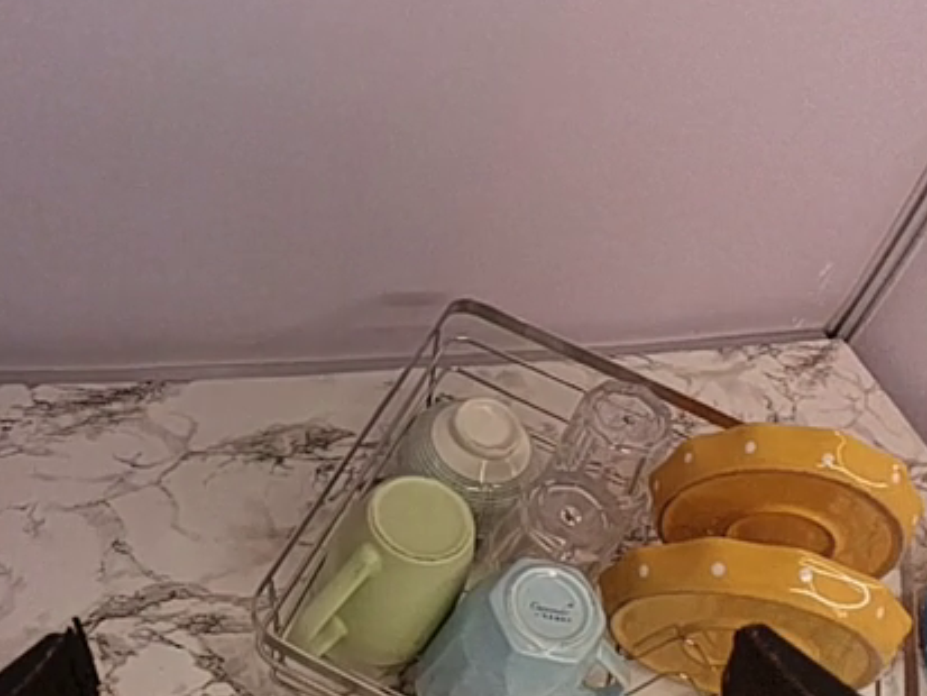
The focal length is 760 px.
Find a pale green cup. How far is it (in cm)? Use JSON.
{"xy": [398, 553], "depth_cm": 36.1}
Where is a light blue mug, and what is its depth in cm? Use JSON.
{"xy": [512, 656], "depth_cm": 32.5}
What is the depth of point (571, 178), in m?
0.601
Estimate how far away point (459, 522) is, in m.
0.385
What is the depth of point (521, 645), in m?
0.325
